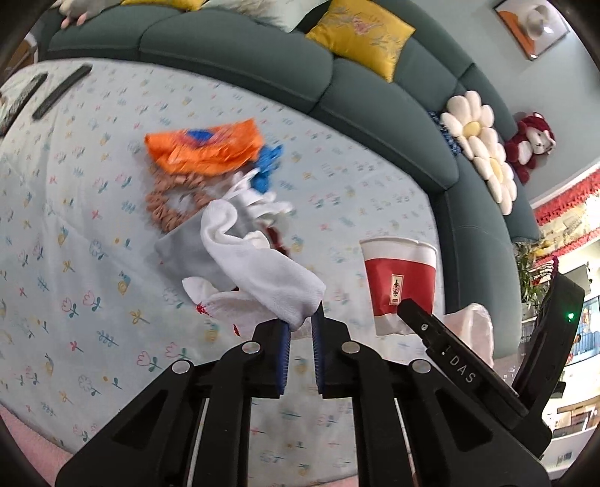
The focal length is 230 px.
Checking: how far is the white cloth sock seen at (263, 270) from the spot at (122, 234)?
17.3 cm.

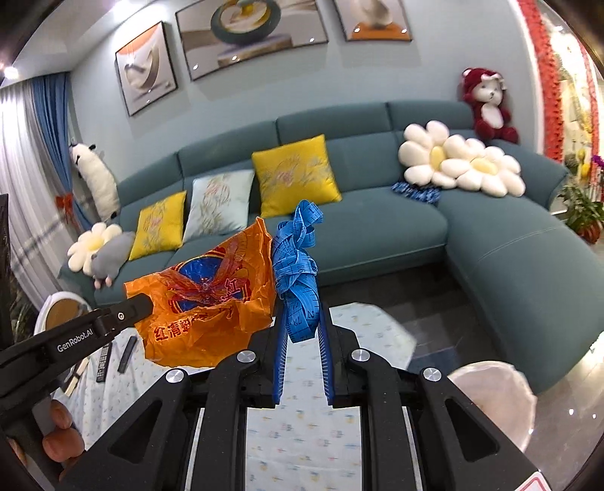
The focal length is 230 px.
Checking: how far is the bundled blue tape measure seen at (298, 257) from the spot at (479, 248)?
86.2 cm.

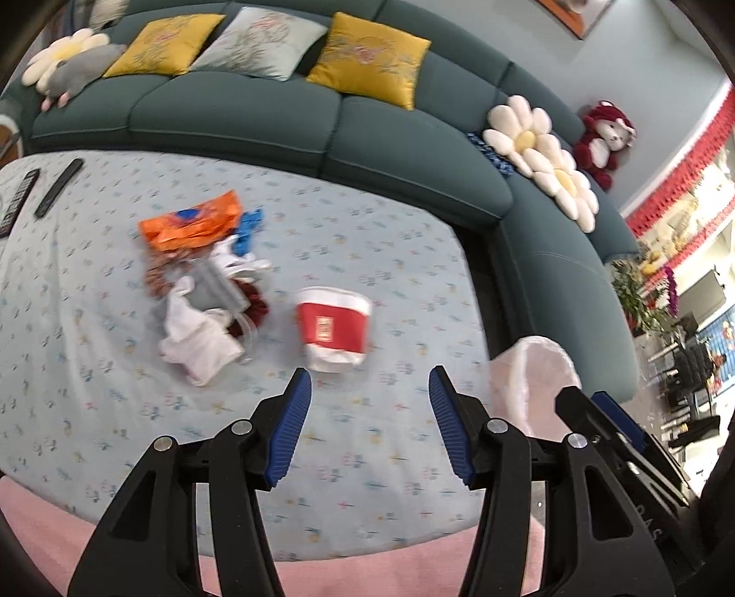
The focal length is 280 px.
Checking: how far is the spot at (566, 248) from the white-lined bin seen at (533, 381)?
63.5 cm.

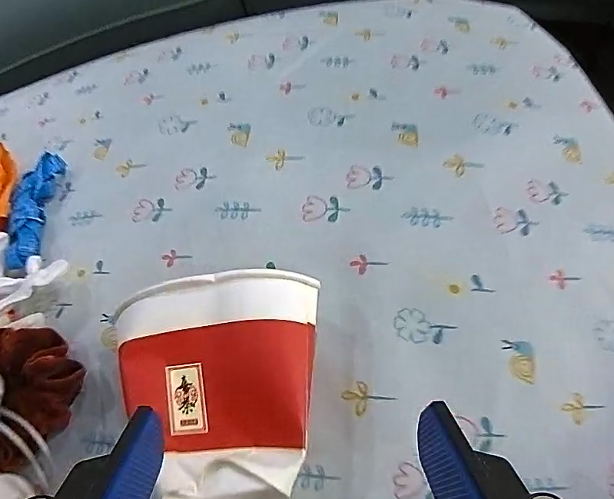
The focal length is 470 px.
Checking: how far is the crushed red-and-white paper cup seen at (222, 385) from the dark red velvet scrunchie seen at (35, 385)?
9.7 cm.

